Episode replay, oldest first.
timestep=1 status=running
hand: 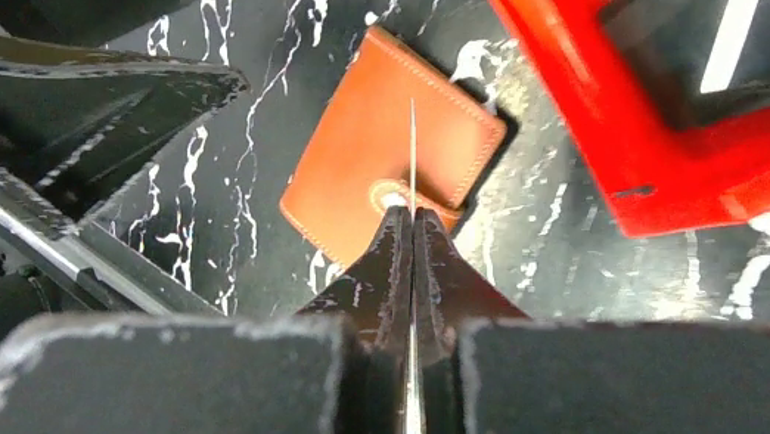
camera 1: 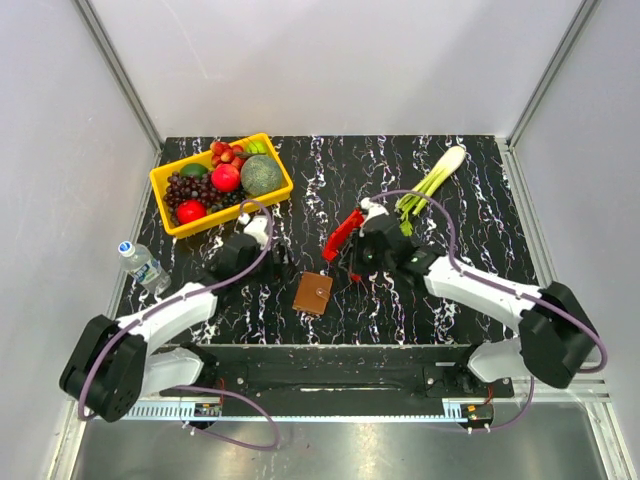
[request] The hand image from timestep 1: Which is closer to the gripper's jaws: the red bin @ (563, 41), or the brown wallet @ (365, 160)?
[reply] the red bin
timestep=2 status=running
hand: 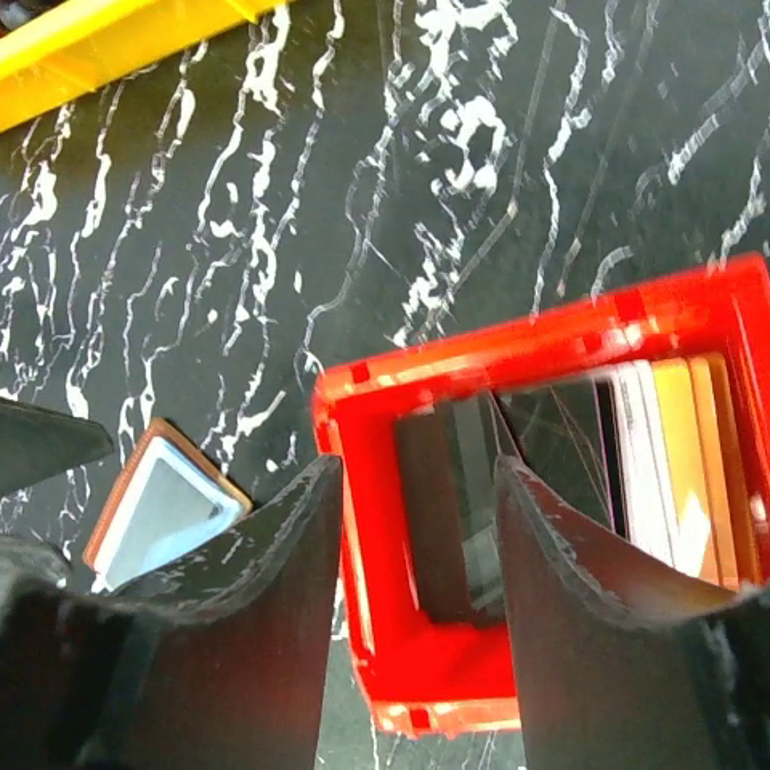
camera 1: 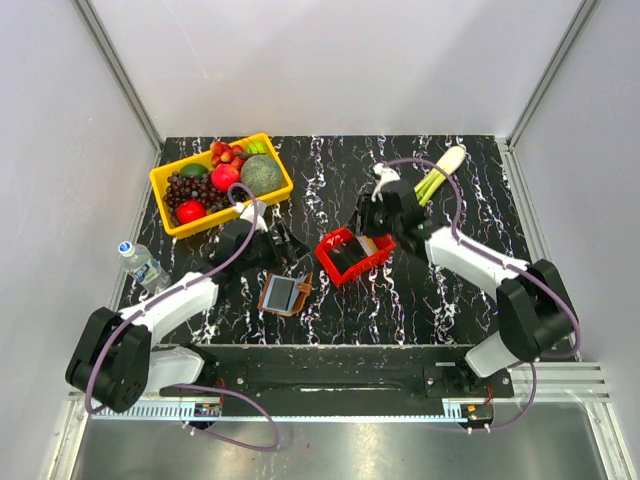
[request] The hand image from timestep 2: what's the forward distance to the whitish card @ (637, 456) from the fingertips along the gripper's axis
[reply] 4.7 centimetres
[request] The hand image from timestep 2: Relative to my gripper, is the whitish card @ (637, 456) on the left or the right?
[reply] right
